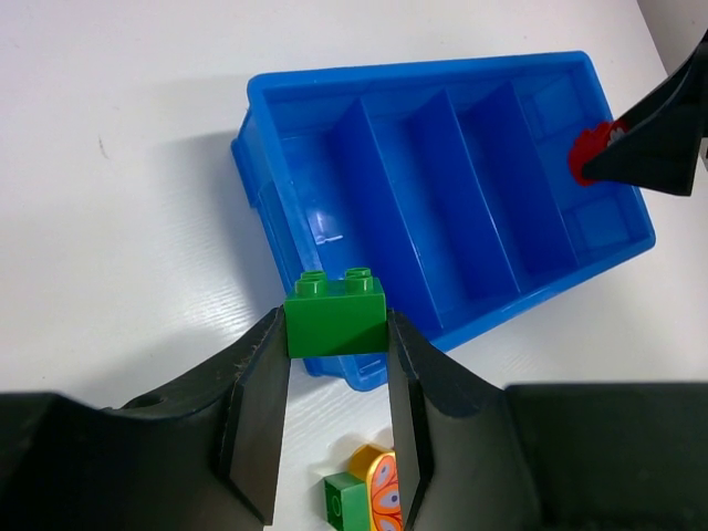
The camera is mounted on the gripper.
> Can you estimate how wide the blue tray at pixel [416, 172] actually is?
19.3 centimetres, roughly.
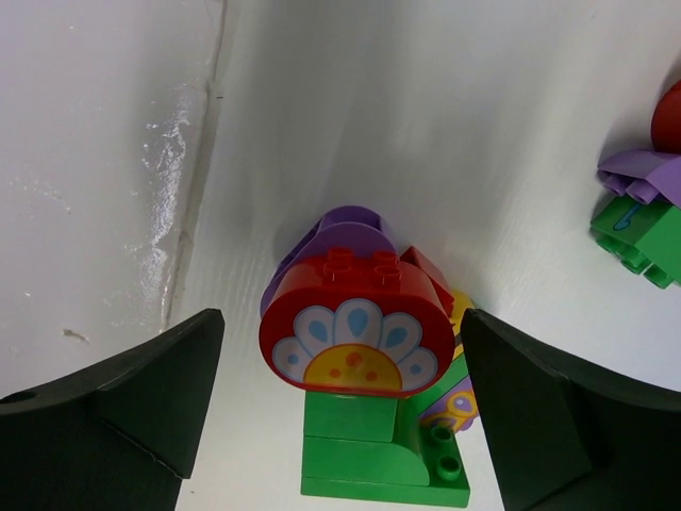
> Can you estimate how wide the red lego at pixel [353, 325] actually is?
5.9 centimetres, roughly.
